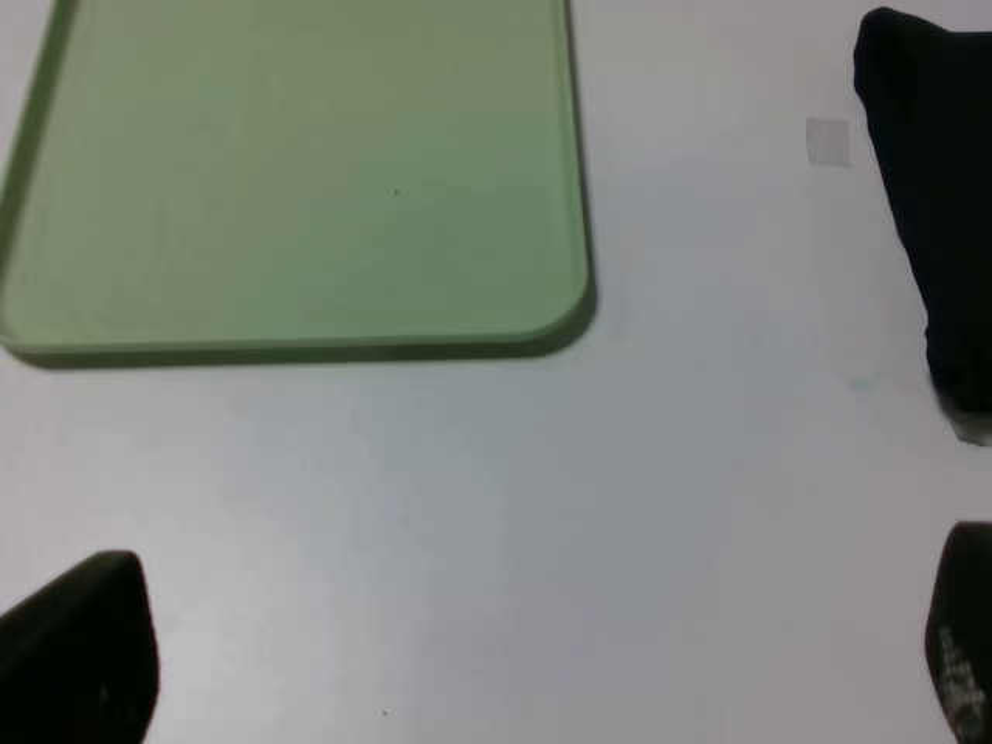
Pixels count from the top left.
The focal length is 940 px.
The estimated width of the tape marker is 2 centimetres.
